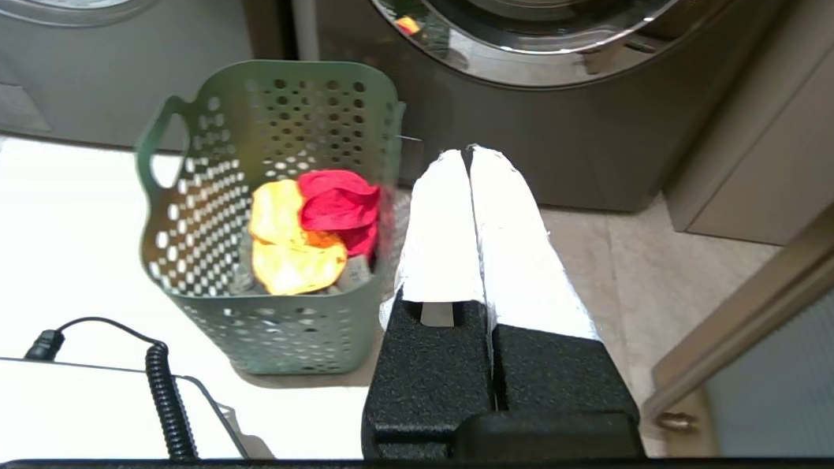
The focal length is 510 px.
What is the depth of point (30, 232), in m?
0.856
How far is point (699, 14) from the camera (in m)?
0.655
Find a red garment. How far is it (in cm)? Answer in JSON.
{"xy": [341, 198], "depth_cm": 75.4}
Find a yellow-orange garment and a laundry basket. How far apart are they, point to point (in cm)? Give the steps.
Yellow-orange garment: at (299, 257), depth ≈ 73.9 cm
Laundry basket: at (285, 119), depth ≈ 80.2 cm
Gap across the image ≈ 21.2 cm
Depth gap = 80.2 - 73.9 = 6.3 cm
Distance = √(gap across the image² + depth gap²) = √(21.2² + 6.3²) = 22.1 cm
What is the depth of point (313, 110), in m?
0.794
